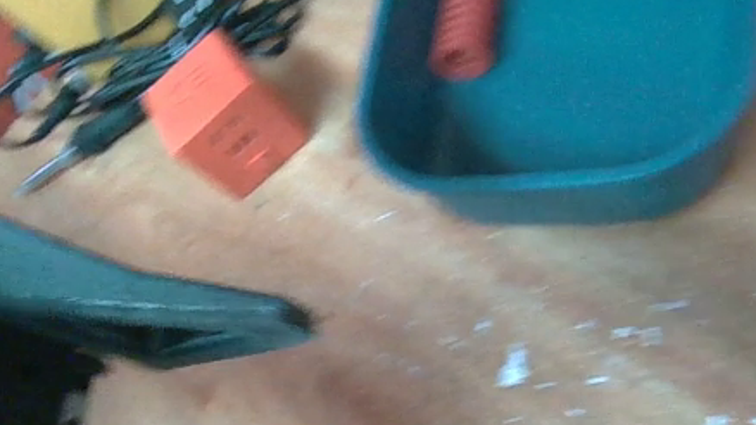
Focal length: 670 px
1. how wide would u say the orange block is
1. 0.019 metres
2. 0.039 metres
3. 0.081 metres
3
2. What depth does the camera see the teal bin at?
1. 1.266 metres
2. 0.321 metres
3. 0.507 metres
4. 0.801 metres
2
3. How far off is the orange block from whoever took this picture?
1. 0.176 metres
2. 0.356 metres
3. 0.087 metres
2
